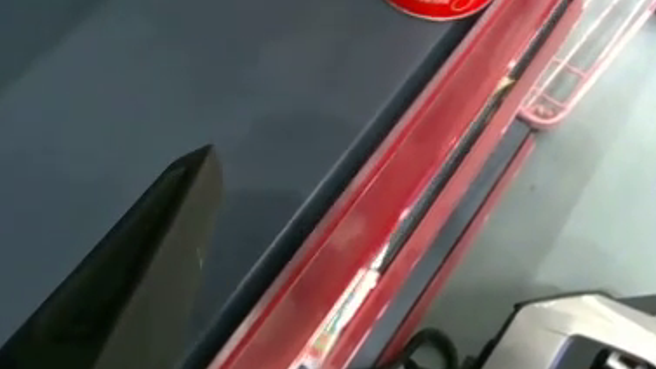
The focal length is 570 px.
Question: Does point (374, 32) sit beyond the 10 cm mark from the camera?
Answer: yes

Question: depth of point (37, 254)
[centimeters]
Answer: Its depth is about 24.0 cm.

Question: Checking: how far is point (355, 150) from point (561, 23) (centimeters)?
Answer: The distance is about 65.8 cm.

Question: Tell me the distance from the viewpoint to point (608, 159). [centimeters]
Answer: Roughly 123.3 cm.

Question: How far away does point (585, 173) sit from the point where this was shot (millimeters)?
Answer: 1222 mm, roughly.

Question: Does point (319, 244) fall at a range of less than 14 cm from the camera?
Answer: no

